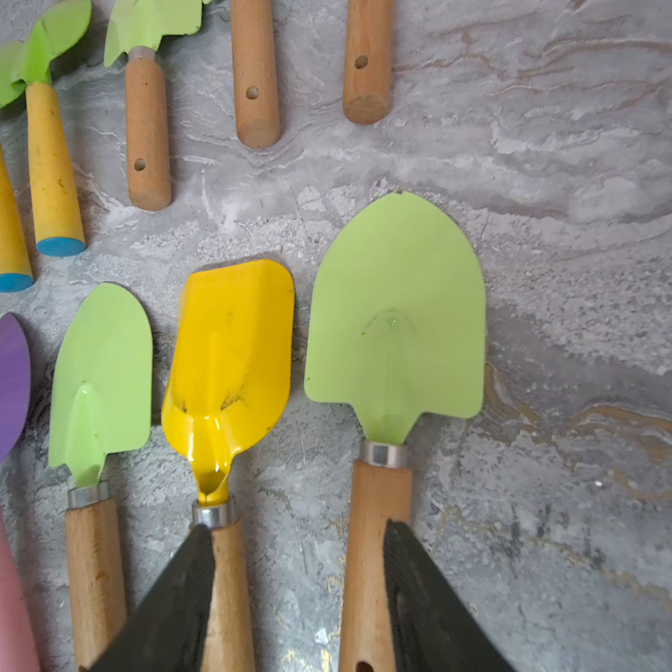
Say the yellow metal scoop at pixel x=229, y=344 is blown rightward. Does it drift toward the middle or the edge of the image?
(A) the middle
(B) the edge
A
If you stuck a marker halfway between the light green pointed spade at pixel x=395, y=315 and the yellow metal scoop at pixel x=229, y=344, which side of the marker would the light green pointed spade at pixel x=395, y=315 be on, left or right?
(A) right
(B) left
A
